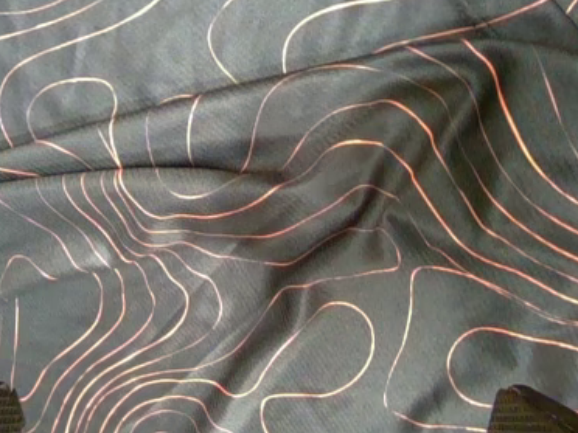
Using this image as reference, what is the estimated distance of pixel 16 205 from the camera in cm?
21.6

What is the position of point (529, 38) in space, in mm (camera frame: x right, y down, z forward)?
(75, -56, 164)

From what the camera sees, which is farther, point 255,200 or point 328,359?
point 328,359

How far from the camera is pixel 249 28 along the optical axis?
0.18 metres

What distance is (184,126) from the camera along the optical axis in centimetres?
19.2

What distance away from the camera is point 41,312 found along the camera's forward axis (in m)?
0.24

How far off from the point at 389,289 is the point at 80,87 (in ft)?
0.48

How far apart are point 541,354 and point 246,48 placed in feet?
0.53

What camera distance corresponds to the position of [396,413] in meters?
0.22

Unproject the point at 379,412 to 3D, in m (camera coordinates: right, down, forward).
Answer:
(0.040, 0.086, 0.223)

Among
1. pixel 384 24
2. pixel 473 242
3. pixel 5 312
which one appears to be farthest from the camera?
pixel 5 312

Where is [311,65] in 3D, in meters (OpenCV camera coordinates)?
(0.007, -0.052, 0.177)

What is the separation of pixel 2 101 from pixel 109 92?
0.162 ft

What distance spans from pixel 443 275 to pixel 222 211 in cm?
8.9

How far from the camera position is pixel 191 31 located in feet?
0.59

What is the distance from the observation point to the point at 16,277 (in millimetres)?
231

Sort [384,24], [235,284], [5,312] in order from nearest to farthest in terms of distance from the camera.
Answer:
[384,24] < [235,284] < [5,312]

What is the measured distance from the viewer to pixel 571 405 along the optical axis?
0.678ft

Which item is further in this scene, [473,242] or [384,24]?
[473,242]

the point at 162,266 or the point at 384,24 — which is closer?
the point at 384,24

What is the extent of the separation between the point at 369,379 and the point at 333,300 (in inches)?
1.60

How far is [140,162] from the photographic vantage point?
7.92 inches
